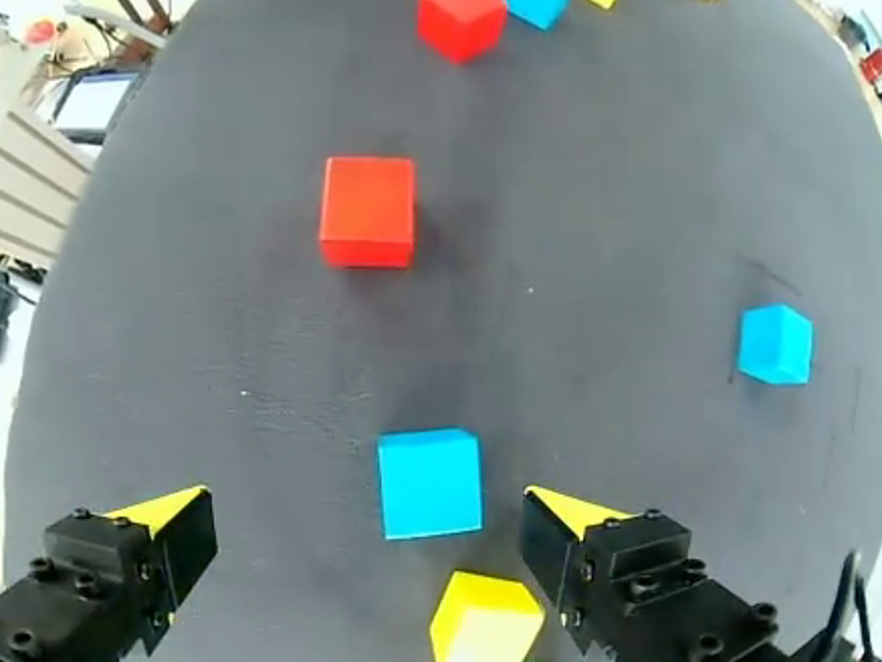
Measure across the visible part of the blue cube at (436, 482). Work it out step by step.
Physical span ~ 2.9 cm
Opposite edges: (382, 487), (479, 479)
Span in pixels = sqrt((479 - 382)**2 + (487 - 479)**2) = 97 px
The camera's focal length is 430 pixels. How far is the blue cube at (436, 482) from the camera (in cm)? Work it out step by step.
Distance from the camera = focal length * physical span / span in pixels = 430 * 2.9 / 97 = 12.9 cm
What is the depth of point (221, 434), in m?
0.152
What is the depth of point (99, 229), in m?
0.162
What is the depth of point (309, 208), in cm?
16.0
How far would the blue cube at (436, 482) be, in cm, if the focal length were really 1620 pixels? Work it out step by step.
Distance from the camera = focal length * physical span / span in pixels = 1620 * 2.9 / 97 = 48.4 cm
